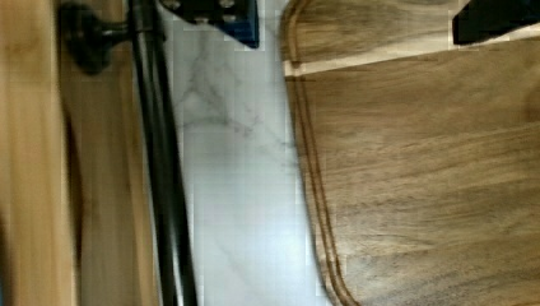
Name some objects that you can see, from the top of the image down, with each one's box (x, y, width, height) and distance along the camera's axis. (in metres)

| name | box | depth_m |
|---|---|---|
| wooden cutting board | [281, 0, 259, 306] | 0.324 |
| black metal rail | [60, 0, 137, 306] | 0.269 |

